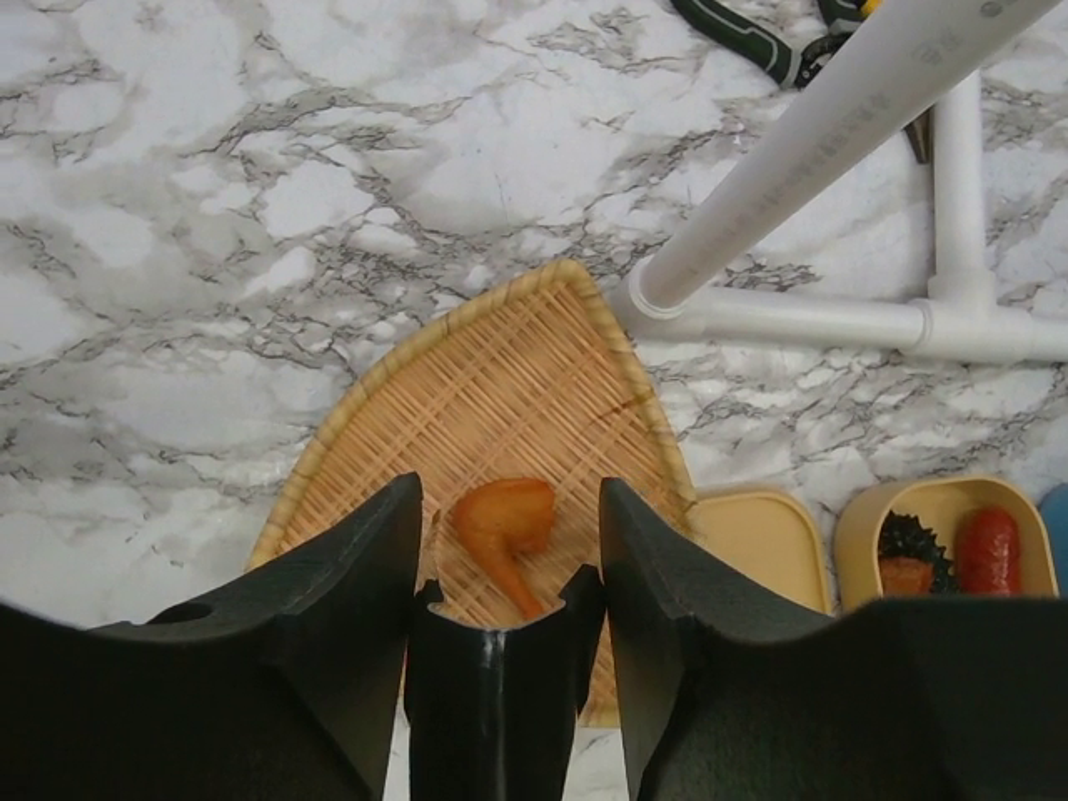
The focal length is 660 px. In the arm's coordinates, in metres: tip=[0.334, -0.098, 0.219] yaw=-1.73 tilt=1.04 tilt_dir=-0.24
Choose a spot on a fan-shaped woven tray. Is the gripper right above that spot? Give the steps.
Fan-shaped woven tray: pixel (528, 382)
Going straight down, the gripper lands at: (473, 504)
Error right in the picture ≈ 0.027 m
Error up in the picture ≈ 0.062 m
Picture right, in the arm's axes = (cos(yaw), sin(yaw)) = (cos(-1.73), sin(-1.73)) = (-0.159, -0.987)
Picture up, in the arm's axes = (-sin(yaw), cos(yaw)) = (0.987, -0.159)
Move = error right × picture right + error up × picture up = 0.027 × (-0.159, -0.987) + 0.062 × (0.987, -0.159) = (0.057, -0.037) m
Target = tip + move = (0.334, -0.098) + (0.057, -0.037) = (0.391, -0.135) m
Distance to move = √(0.057² + (-0.037)²) = 0.068 m
Lined up (within 0.02 m)? 0.068 ≥ 0.02, so no
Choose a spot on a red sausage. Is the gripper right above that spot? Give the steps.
Red sausage: pixel (988, 541)
Going straight down, the gripper lands at: (473, 504)
Error right in the picture ≈ 0.279 m
Error up in the picture ≈ -0.021 m
Picture right, in the arm's axes = (cos(yaw), sin(yaw)) = (cos(-1.73), sin(-1.73)) = (-0.159, -0.987)
Picture up, in the arm's axes = (-sin(yaw), cos(yaw)) = (0.987, -0.159)
Move = error right × picture right + error up × picture up = 0.279 × (-0.159, -0.987) + (-0.021) × (0.987, -0.159) = (-0.065, -0.272) m
Target = tip + move = (0.334, -0.098) + (-0.065, -0.272) = (0.269, -0.370) m
Distance to move = √((-0.065)² + (-0.272)²) = 0.280 m
Lined up (within 0.02 m)? 0.280 ≥ 0.02, so no
